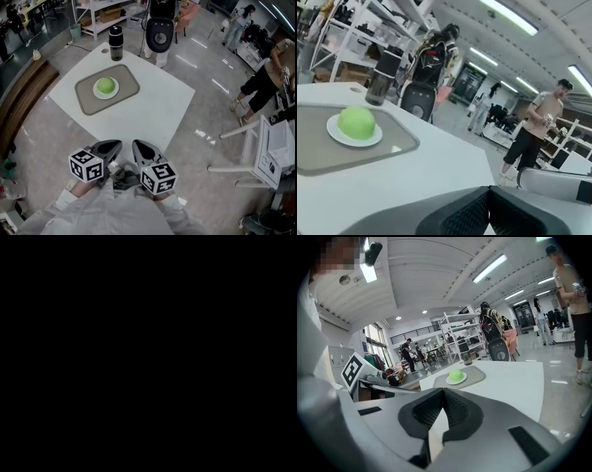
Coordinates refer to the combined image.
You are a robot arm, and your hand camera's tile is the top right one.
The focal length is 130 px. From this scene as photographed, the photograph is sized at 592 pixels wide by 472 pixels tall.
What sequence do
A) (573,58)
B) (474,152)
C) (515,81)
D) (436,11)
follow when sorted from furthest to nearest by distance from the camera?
1. (515,81)
2. (436,11)
3. (573,58)
4. (474,152)

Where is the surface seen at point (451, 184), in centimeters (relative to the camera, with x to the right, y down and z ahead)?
(1.1, 18.5, 33.7)

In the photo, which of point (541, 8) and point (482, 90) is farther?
point (482, 90)

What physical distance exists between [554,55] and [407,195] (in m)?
3.651

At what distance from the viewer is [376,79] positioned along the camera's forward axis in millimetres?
524

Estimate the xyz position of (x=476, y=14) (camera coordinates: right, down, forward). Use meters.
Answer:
(0.662, -2.808, 2.877)

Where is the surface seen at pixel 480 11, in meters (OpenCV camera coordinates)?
(0.703, -2.735, 2.685)

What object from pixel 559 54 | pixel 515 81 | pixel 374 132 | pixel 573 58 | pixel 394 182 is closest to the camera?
pixel 394 182

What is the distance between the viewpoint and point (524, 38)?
8.160ft

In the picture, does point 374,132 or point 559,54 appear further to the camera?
point 559,54

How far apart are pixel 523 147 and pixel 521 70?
3.783 meters

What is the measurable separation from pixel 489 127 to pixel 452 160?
3436mm

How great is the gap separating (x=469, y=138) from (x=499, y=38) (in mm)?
3007

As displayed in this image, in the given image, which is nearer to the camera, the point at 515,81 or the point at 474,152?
the point at 474,152

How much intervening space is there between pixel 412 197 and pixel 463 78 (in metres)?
4.882

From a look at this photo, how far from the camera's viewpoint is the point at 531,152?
1.474 meters

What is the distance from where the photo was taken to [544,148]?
10.897 ft

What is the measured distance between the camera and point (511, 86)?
14.677ft

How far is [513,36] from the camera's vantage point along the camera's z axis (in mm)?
2758

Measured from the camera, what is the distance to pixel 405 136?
0.462 metres

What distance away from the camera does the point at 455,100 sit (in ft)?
16.369

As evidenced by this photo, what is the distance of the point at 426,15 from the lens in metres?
3.156

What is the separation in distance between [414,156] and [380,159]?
0.339 ft
